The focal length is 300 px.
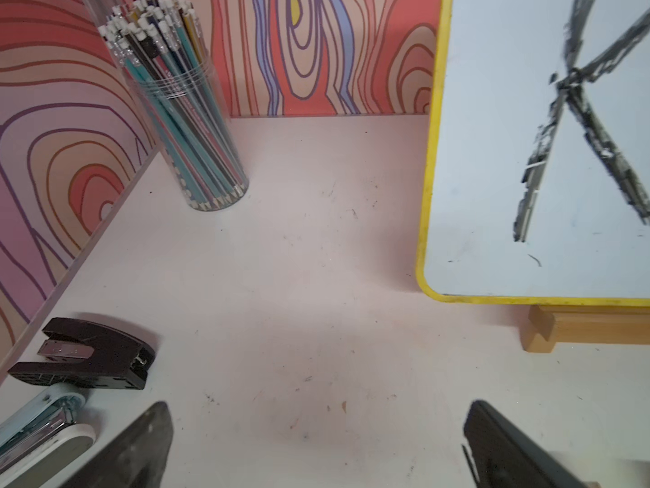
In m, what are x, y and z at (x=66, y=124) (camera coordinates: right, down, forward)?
(-0.330, -0.142, 0.381)

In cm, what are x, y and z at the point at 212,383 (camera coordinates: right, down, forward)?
(-9.2, 10.7, 24.4)

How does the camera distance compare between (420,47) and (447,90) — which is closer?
(447,90)

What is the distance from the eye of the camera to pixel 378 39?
1.460 ft

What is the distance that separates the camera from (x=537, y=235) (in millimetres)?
202

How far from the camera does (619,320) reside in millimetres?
200

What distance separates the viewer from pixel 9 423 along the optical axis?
0.686 ft

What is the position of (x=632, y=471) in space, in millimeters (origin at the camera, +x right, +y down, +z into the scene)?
(198, 138, 199)

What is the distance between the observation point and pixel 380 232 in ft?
1.096

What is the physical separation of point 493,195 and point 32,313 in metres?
0.483

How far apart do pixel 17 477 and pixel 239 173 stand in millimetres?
301

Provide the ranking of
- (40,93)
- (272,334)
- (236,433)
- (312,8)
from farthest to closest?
(312,8) > (40,93) > (272,334) > (236,433)

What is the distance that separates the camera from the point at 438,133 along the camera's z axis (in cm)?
18.2

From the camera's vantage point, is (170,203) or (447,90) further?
(170,203)

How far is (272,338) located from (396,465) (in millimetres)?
129

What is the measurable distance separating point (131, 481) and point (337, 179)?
1.149 feet

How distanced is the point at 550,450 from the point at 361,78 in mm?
472

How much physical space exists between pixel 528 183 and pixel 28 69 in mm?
502

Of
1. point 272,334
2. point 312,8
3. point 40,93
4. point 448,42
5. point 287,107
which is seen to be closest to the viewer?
point 448,42

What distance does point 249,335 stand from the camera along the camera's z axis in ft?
0.880

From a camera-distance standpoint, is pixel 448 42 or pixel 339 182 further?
pixel 339 182

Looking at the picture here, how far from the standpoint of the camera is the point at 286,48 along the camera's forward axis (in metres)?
0.461

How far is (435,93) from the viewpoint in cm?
17.5
